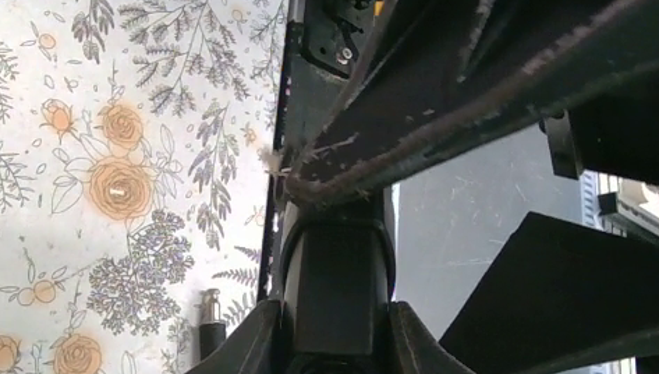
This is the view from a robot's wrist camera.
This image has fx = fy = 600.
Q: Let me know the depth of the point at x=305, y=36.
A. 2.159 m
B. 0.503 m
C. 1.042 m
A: B
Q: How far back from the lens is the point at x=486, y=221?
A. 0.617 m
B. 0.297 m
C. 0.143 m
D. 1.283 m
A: A
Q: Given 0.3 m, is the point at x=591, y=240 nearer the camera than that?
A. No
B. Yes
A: B
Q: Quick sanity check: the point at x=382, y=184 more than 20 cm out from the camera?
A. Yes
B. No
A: B
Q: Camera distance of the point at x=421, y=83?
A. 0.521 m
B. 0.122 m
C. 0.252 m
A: B
